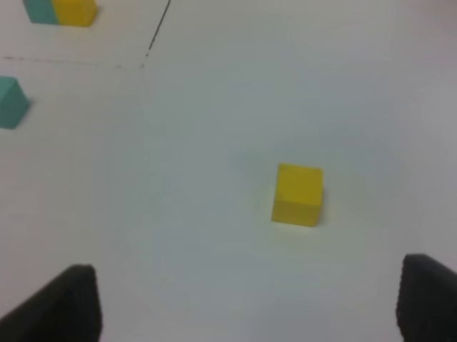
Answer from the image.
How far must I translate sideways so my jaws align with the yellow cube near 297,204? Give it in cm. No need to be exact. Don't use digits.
Six centimetres to the right.

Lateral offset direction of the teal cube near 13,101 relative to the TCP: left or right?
Left.

